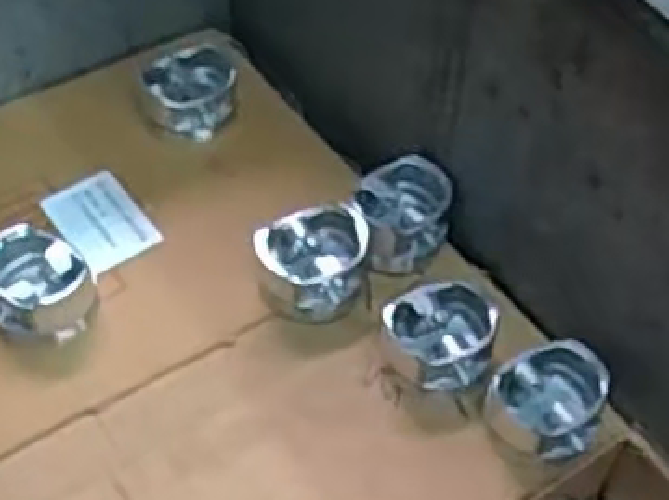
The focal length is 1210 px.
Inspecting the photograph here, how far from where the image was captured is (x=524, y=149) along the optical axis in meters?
0.79

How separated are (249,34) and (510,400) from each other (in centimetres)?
42.2

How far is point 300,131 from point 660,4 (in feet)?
1.35

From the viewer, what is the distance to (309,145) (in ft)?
3.27

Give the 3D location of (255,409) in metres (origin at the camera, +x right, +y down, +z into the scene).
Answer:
(-0.054, 0.109, 0.825)

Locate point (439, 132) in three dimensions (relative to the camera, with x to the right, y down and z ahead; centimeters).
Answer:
(7.6, -8.5, 87.8)

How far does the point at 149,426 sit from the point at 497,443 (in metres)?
0.24

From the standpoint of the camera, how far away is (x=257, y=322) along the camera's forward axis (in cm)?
86.9

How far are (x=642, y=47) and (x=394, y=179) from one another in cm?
29.0

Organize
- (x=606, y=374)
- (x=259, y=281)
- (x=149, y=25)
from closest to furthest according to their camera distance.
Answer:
(x=606, y=374) < (x=259, y=281) < (x=149, y=25)

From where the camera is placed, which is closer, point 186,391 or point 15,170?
point 186,391

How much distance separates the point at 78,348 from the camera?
2.773 ft

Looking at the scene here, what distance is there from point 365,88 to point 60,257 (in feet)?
0.90

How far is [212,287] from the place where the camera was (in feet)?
2.91

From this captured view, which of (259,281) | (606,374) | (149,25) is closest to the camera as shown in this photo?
(606,374)

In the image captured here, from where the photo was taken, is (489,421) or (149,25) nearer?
(489,421)

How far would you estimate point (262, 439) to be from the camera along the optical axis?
81.1 cm

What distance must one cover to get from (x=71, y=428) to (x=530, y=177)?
0.35 metres

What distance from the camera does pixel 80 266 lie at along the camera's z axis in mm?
849

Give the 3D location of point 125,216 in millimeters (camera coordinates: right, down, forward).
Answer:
(-161, -26, 931)

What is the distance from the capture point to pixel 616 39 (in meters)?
0.67

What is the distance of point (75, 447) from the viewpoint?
2.617 feet
